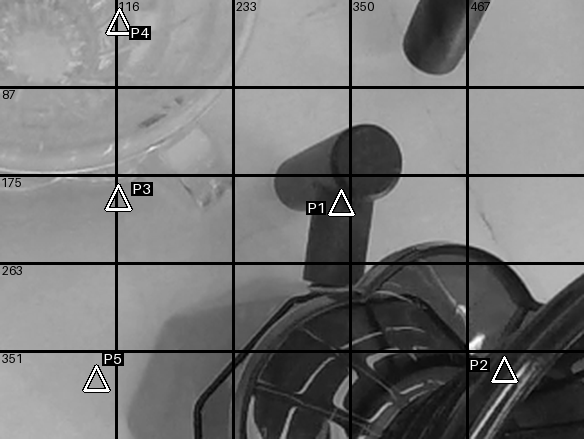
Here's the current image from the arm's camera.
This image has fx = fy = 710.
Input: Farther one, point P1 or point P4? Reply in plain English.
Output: That's point P4.
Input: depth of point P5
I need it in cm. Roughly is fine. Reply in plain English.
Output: The depth is 24 cm.
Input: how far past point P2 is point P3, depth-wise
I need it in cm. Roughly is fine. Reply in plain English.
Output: I'd say 18 cm.
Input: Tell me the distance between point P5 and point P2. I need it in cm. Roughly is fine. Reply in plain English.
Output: Around 19 cm.
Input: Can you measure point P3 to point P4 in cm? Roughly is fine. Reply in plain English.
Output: Around 6 cm, point to point.
